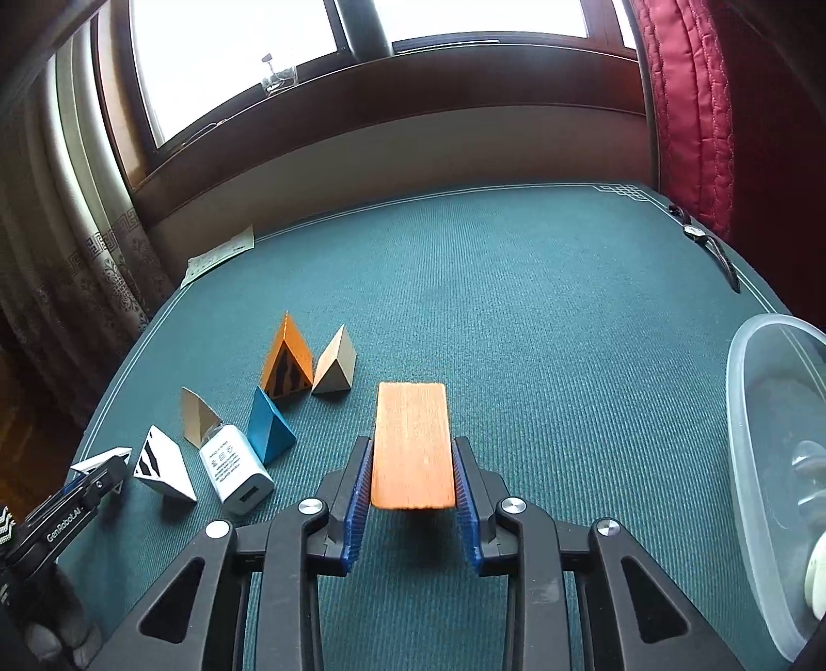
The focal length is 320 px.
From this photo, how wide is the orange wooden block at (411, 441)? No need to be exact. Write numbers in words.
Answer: Three centimetres
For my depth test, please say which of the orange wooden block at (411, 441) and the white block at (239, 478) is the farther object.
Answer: The white block
